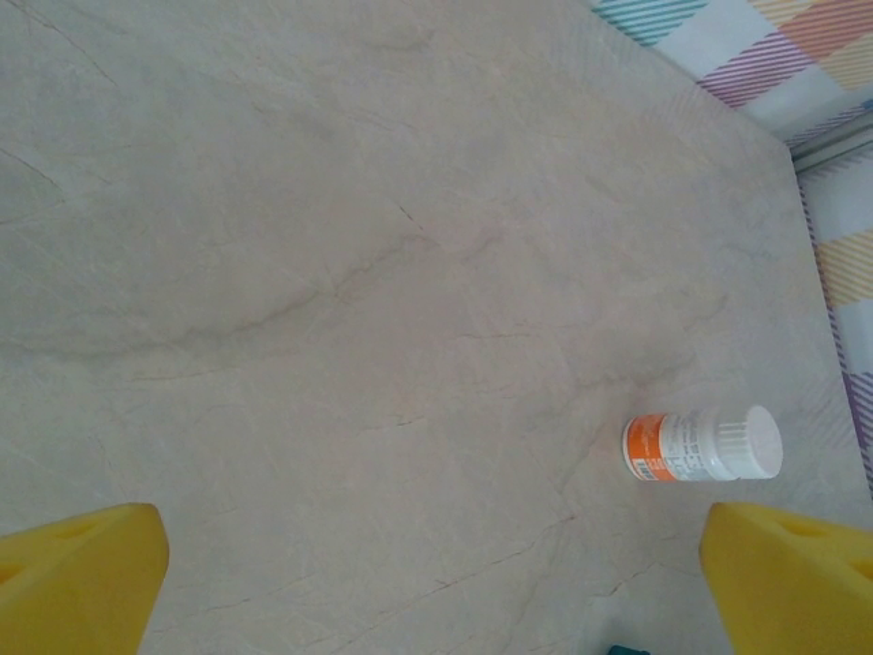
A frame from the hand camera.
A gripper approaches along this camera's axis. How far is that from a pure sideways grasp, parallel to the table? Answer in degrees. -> 52
